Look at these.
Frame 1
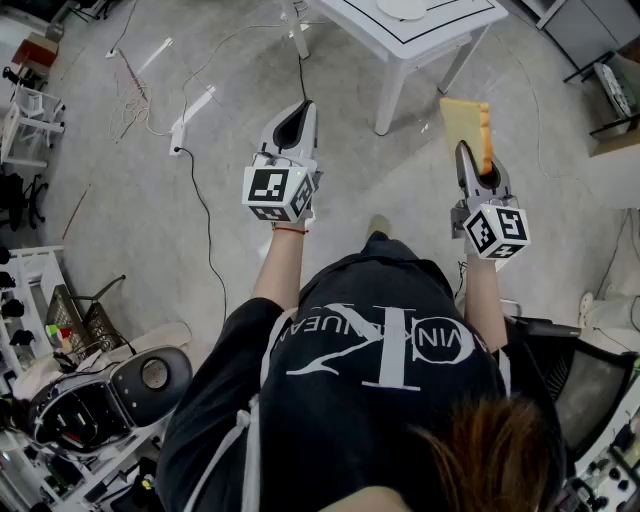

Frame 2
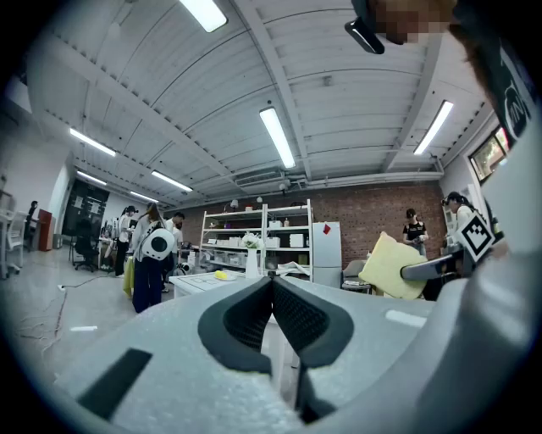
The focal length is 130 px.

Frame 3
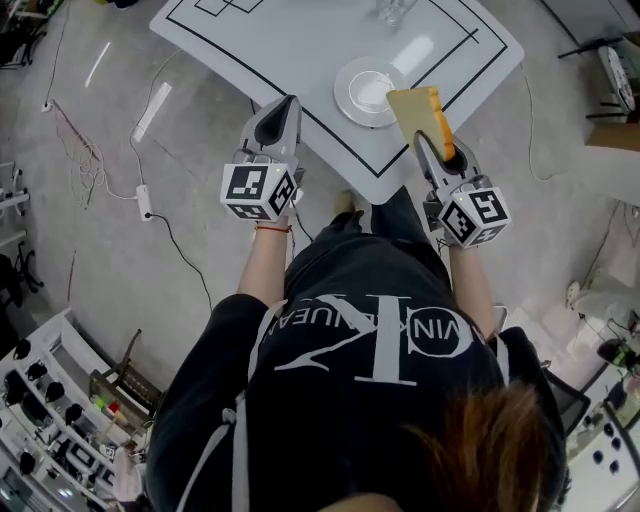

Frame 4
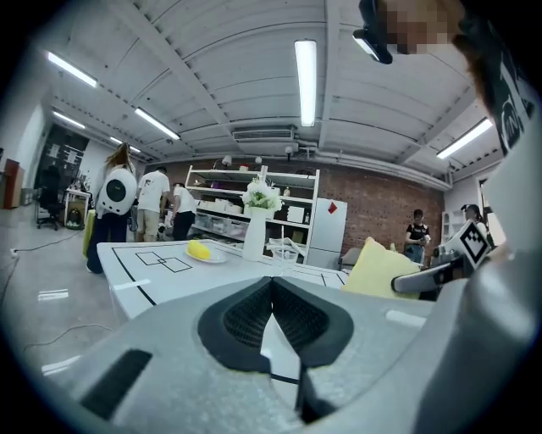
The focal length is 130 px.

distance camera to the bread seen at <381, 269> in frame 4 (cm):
16
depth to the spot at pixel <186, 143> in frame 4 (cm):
338
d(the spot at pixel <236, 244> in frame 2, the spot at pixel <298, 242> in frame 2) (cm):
146
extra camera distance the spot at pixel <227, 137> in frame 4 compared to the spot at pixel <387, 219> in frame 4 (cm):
64
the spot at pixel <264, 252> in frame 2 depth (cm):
268
